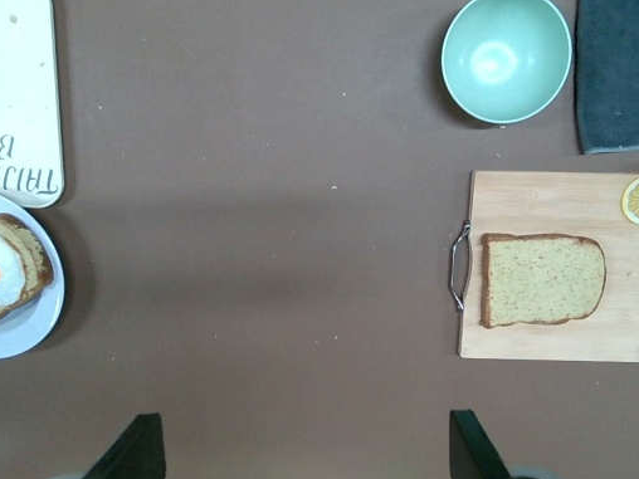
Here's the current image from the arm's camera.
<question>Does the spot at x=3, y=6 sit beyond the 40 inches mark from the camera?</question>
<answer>nope</answer>
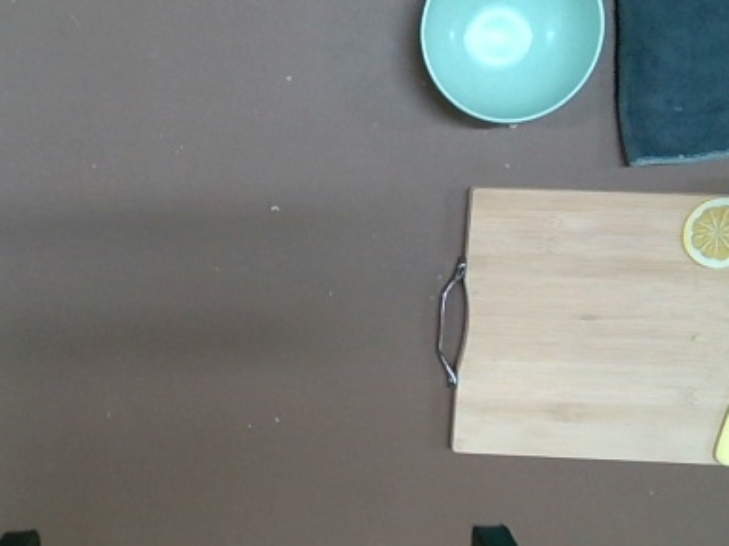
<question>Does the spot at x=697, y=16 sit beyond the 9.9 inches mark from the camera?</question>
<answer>yep</answer>
